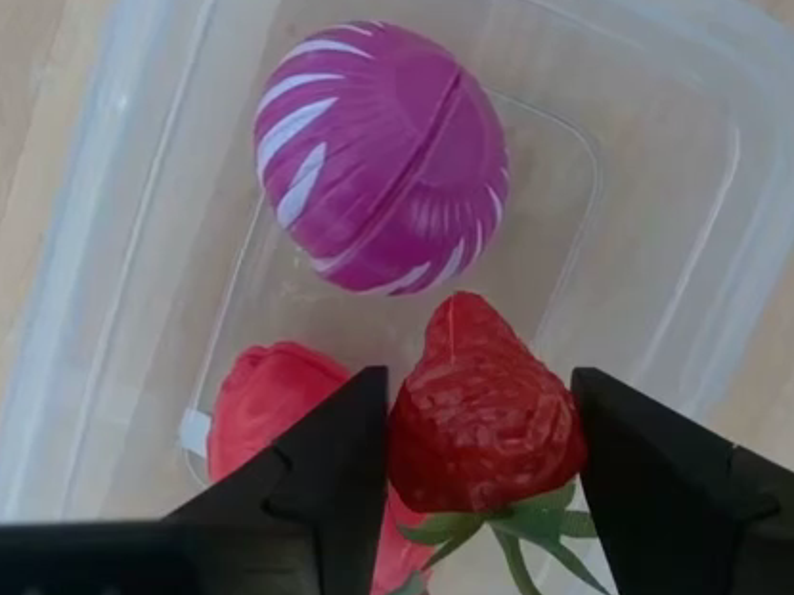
Prompt: When handing tools across in bottom-to-top image order, which of the tupperware at (x=733, y=152) or the strawberry at (x=486, y=421) passes over last?
Response: the tupperware

Prompt: Starting at the strawberry at (x=486, y=421) and applying the offset to the tupperware at (x=733, y=152) twice, on which side of the tupperware at (x=733, y=152) do you land, right or left?
Response: right

Prompt: If a person described the tupperware at (x=733, y=152) as being to the left of the magenta ball at (x=379, y=152) here, did they make an error?
Response: yes

Prompt: Moving straight from the camera at a steady speed, which of the tupperware at (x=733, y=152) or the strawberry at (x=486, y=421) would be reached later?
Response: the tupperware

